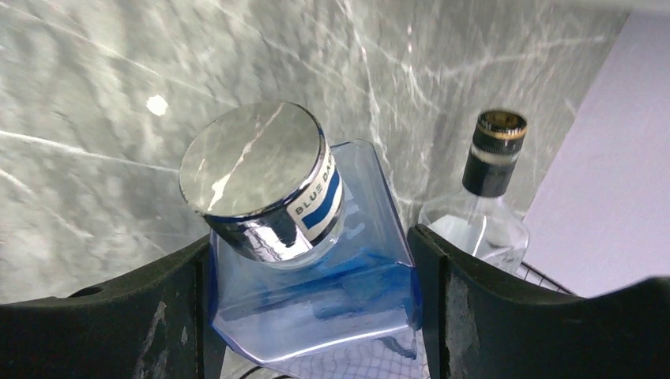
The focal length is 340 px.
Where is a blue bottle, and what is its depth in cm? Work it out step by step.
Location: (314, 302)
Edges: (214, 267), (400, 225)
Size in pixels = √((400 − 214)² + (267 − 225)²) = 191 px
Actual size ≈ 5.9 cm
Distance from the camera = focal length × actual size / size in pixels = 340 × 5.9 / 191 = 10.5 cm
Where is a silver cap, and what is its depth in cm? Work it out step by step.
Location: (259, 175)
Edges: (216, 231), (320, 127)
Size in pixels = √((320 − 216)² + (231 − 127)²) = 147 px
Actual size ≈ 3.5 cm
Distance from the camera = focal length × actual size / size in pixels = 340 × 3.5 / 147 = 8.1 cm
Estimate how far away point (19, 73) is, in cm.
11.2
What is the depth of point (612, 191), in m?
0.420
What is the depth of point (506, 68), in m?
0.286
